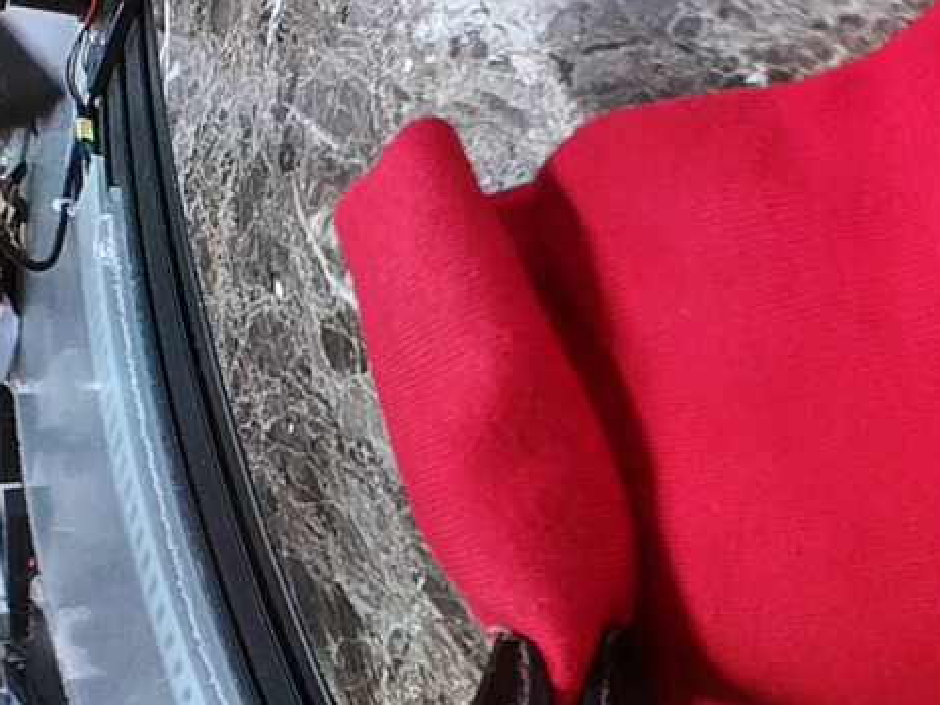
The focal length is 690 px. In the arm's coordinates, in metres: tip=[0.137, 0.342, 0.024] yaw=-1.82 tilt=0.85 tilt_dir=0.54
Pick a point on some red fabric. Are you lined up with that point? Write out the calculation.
Red fabric: pixel (868, 329)
Where the gripper would land, going straight down: (643, 631)
Error right in the picture ≈ 0.033 m
Error up in the picture ≈ 0.039 m
Picture right, in the arm's axes = (cos(yaw), sin(yaw)) = (cos(-1.82), sin(-1.82)) = (-0.247, -0.969)
Picture up, in the arm's axes = (-sin(yaw), cos(yaw)) = (0.969, -0.247)
Move = error right × picture right + error up × picture up = 0.033 × (-0.247, -0.969) + 0.039 × (0.969, -0.247) = (0.030, -0.042) m
Target = tip + move = (0.137, 0.342) + (0.030, -0.042) = (0.167, 0.300) m
Length of the move = √(0.030² + (-0.042)²) = 0.052 m
Lined up (within 0.02 m)? 0.052 ≥ 0.02, so no
